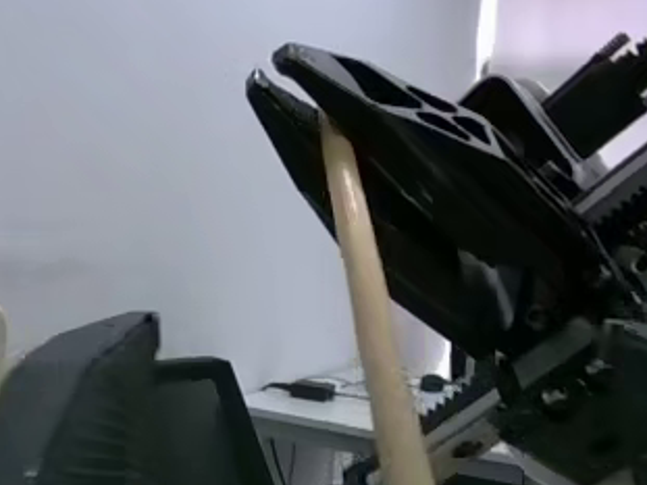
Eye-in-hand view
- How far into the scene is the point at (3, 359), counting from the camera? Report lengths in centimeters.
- Approximately 35.7 centimeters
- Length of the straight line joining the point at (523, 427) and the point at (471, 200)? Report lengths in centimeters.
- Approximately 6.5 centimeters
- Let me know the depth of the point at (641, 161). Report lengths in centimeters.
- Approximately 17.6 centimeters
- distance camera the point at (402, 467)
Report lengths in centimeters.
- Approximately 9.4 centimeters
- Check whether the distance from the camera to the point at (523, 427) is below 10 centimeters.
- Nope
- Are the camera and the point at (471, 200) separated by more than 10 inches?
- Nope
